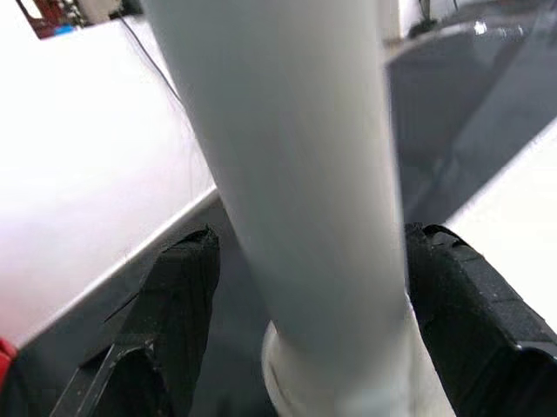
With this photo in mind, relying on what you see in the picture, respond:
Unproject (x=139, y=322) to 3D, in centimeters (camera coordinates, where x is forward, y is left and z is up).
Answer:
(6.2, 2.5, -2.1)

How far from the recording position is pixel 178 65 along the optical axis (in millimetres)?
62

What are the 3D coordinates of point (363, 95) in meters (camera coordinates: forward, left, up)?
(0.064, -0.016, 0.020)

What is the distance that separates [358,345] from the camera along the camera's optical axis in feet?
0.283

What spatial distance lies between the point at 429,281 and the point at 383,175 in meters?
0.027

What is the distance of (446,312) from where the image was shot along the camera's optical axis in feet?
0.243

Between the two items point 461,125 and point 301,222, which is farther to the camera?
point 461,125

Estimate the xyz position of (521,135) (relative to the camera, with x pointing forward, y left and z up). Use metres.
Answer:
(0.254, -0.178, 0.049)

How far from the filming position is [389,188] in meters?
0.078

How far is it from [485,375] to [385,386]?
36 mm

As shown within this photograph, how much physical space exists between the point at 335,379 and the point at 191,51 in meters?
0.085

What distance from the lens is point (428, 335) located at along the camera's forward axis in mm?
81

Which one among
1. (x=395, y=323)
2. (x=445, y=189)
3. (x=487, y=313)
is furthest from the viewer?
(x=445, y=189)

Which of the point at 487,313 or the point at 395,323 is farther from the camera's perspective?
the point at 395,323

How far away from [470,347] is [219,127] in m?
0.064

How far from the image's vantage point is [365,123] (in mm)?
66

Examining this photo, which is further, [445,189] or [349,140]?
[445,189]

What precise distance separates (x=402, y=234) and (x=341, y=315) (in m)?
0.026

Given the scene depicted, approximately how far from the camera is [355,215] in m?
0.070

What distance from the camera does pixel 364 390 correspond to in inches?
3.66

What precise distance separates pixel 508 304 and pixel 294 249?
1.60 inches

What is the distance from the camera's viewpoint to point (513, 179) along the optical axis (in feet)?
0.709

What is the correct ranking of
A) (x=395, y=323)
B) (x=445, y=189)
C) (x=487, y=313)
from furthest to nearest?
1. (x=445, y=189)
2. (x=395, y=323)
3. (x=487, y=313)
